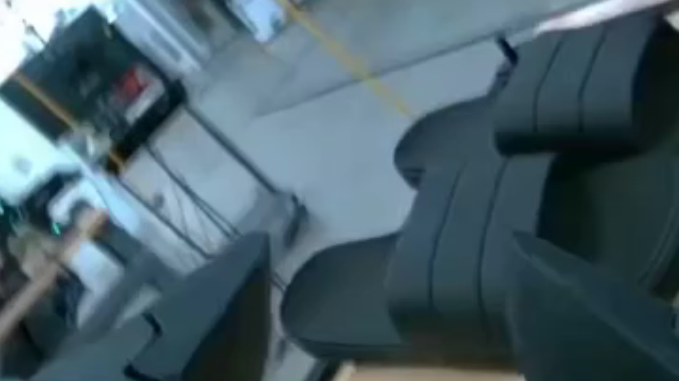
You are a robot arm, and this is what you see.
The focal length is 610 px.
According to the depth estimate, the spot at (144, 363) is 6.2 centimetres from the camera.
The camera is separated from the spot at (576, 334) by 8.1 centimetres.
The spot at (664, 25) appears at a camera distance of 30.6 centimetres.
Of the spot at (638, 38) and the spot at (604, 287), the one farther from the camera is the spot at (638, 38).
